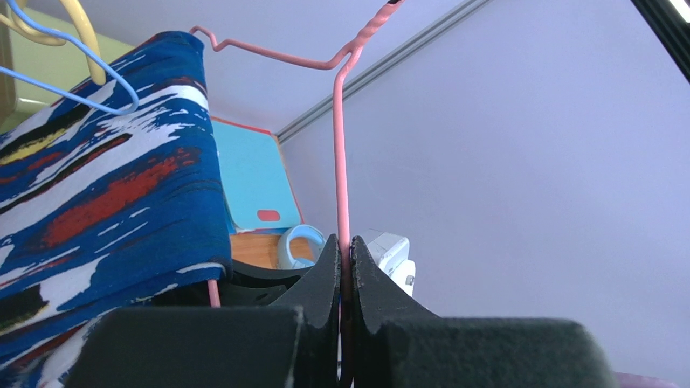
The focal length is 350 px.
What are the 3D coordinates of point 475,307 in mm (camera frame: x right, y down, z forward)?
(304, 266, 843)

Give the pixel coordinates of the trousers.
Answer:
(105, 182)

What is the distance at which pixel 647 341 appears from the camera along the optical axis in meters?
0.671

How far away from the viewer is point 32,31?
234 millimetres

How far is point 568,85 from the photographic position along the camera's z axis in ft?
2.529

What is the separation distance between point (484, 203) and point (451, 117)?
0.241 meters

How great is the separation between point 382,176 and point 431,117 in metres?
0.209

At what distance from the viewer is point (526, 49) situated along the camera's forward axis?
0.821m

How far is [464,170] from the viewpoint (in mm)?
879

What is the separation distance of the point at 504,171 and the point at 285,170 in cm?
68.6

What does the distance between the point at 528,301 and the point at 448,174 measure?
34.9 centimetres

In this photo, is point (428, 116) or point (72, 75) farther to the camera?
point (428, 116)

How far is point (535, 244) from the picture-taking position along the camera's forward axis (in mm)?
786

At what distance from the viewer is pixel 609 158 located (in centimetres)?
72.3

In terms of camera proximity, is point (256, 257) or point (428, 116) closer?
point (256, 257)

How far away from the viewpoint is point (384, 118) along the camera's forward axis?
3.308ft

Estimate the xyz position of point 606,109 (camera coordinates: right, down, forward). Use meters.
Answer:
(0.542, -0.186, 0.731)
